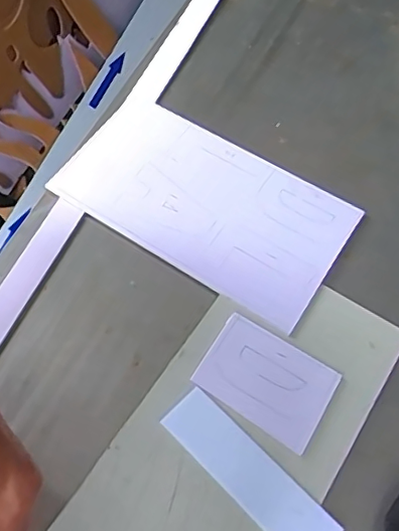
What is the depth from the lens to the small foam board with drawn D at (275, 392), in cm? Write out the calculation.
Edges: (210, 346), (322, 416)
Real size parallel to the image plane ≈ 9.9 cm
Size in the image = √((322 - 210)² + (416 - 346)²) = 132 px
Focal length ≈ 570 px
Distance = focal length × real size / size in the image = 570 × 9.9 / 132 = 42.8 cm
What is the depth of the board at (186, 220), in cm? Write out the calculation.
Edges: (95, 134), (326, 274)
Real size parallel to the image plane ≈ 23.9 cm
Size in the image = √((326 - 95)² + (274 - 134)²) = 270 px
Distance = focal length × real size / size in the image = 570 × 23.9 / 270 = 50.5 cm
